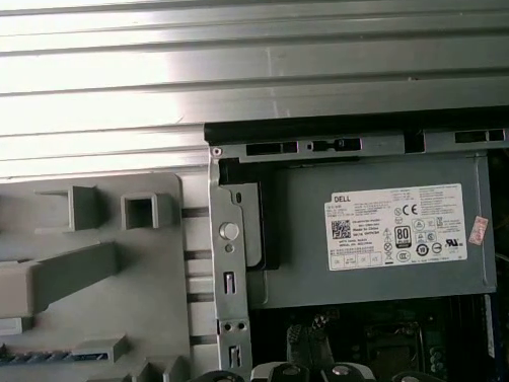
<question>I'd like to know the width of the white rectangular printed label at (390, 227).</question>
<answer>4 cm</answer>
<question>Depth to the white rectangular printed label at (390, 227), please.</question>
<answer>22 cm</answer>
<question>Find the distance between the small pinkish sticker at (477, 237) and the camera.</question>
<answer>22 cm</answer>
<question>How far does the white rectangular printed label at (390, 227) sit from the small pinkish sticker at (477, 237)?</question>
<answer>5 cm</answer>
